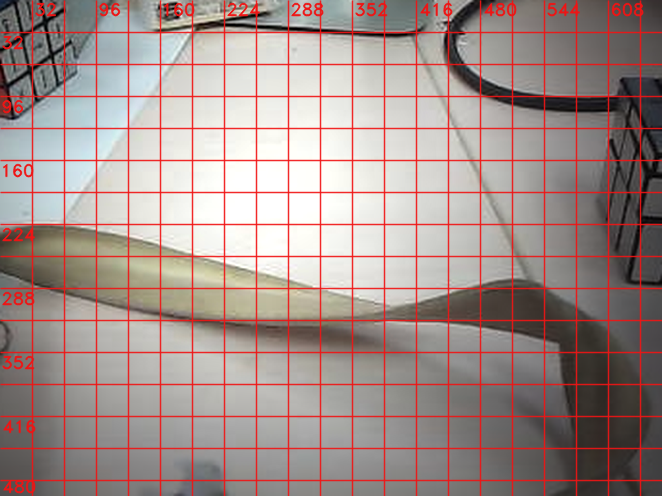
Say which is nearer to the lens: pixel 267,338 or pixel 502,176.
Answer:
pixel 267,338
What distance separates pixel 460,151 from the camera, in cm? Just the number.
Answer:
41.1
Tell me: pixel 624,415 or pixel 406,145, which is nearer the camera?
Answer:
pixel 624,415
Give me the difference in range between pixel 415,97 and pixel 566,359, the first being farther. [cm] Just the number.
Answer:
16.3
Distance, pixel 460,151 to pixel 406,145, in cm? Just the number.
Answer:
2.5
